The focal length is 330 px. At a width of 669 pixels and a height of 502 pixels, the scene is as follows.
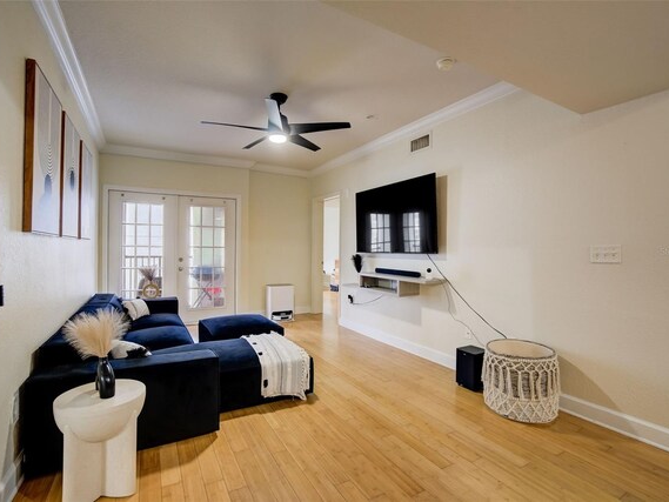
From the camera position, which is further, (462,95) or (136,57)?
(462,95)

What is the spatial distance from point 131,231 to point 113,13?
138 inches

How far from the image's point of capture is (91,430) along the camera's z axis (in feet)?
4.87

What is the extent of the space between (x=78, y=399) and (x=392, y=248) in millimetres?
3269

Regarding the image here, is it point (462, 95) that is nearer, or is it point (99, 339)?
point (99, 339)

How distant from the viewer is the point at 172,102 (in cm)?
329

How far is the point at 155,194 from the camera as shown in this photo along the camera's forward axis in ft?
16.4

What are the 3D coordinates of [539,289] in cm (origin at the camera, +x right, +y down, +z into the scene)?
(166, 31, 275)

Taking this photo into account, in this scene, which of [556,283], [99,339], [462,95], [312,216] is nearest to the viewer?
[99,339]

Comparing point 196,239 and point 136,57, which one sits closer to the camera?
point 136,57

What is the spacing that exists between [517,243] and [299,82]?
234cm

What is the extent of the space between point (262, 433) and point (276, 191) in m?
4.47

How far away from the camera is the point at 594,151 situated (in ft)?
8.01

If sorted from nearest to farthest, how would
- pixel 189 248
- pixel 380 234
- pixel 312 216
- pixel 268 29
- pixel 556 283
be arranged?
pixel 268 29 < pixel 556 283 < pixel 380 234 < pixel 189 248 < pixel 312 216

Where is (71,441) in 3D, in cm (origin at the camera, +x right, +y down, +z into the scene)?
(-122, 88, 151)

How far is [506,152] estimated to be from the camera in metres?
2.98

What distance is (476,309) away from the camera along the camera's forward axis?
10.6 feet

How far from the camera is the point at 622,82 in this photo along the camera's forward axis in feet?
6.69

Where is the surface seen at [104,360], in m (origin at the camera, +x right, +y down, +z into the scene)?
(-1.13, 0.54, 1.60)

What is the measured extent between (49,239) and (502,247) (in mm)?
3517

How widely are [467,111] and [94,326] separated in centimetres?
347

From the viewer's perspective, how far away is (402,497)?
5.48 ft

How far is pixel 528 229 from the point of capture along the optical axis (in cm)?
282
